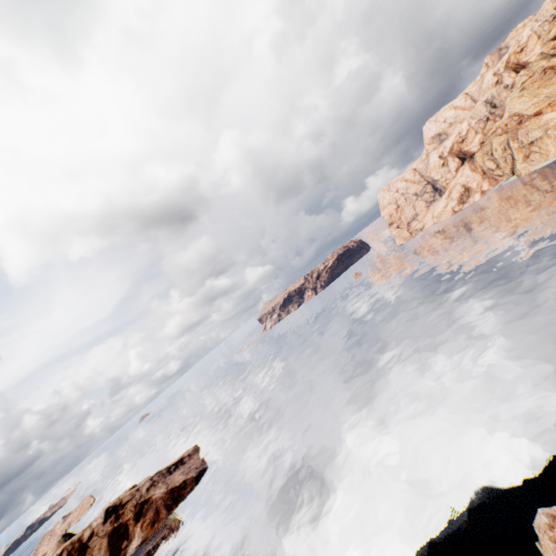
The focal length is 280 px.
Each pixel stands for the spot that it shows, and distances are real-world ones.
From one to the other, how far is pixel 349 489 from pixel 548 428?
2186 cm

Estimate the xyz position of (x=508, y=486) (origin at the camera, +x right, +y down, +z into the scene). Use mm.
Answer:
(19271, 17527, 23495)

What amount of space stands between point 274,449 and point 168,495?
1188 inches

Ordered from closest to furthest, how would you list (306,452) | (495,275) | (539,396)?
(539,396) → (306,452) → (495,275)

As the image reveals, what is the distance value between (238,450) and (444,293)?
193ft

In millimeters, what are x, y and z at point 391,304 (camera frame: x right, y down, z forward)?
(31526, 7512, 77764)

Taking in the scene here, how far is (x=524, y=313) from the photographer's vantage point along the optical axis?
39.5 metres

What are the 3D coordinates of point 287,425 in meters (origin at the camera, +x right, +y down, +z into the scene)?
(1.97, 31.38, 59.77)

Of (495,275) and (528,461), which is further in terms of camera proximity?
(495,275)

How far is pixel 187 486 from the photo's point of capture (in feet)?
213

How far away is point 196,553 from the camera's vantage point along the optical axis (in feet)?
145

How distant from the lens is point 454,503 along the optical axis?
25.2 m

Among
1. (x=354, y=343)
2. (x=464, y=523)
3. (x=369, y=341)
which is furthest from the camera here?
(x=354, y=343)

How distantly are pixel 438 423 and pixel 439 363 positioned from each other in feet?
37.6

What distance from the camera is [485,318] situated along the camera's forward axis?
4451 cm

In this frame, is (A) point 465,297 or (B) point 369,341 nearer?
(A) point 465,297

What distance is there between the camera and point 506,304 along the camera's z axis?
43879 mm

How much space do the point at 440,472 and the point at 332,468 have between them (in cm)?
1585

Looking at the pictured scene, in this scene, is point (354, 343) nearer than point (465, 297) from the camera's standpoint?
No

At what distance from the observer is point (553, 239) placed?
50253 mm

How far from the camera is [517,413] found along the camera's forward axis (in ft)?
92.5

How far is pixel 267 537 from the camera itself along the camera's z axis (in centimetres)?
3681

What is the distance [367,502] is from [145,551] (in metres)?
52.3
